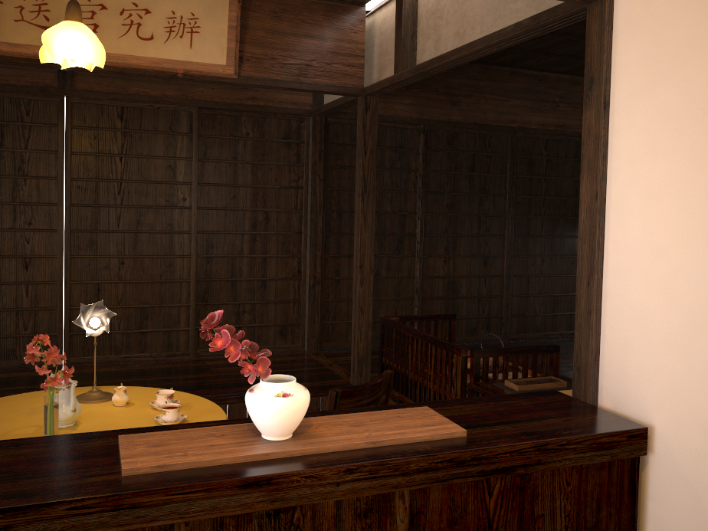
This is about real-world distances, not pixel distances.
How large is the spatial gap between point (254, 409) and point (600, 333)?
131 centimetres

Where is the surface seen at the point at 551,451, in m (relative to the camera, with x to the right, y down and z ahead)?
(0.61, 0.57, 2.10)

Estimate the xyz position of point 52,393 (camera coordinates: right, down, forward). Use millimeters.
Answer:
(-1205, 510, 2763)

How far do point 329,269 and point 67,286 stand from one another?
6.81 feet

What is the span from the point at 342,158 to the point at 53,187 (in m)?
2.30

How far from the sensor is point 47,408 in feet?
9.03

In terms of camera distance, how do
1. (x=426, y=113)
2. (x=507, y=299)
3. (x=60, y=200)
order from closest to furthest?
(x=60, y=200) → (x=426, y=113) → (x=507, y=299)

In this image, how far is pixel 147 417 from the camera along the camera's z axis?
3133 mm

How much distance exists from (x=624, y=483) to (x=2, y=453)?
188 cm

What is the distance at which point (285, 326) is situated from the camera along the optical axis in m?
5.79

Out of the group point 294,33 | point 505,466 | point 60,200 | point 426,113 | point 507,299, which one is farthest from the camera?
point 507,299

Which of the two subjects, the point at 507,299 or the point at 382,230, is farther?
the point at 507,299

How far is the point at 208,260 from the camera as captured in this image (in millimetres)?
5512

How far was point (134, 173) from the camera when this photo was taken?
5211 millimetres

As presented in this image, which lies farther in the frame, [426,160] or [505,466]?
[426,160]

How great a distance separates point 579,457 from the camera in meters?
2.14

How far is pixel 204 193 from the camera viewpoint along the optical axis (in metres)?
5.45

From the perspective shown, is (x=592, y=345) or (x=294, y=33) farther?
(x=294, y=33)

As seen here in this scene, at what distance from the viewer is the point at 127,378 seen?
15.9 feet

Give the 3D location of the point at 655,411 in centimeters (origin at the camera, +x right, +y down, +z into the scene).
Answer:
(100, 48, 225)

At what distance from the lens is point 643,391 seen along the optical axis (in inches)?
90.5

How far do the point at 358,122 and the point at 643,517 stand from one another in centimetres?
311

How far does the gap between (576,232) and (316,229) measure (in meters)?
2.74
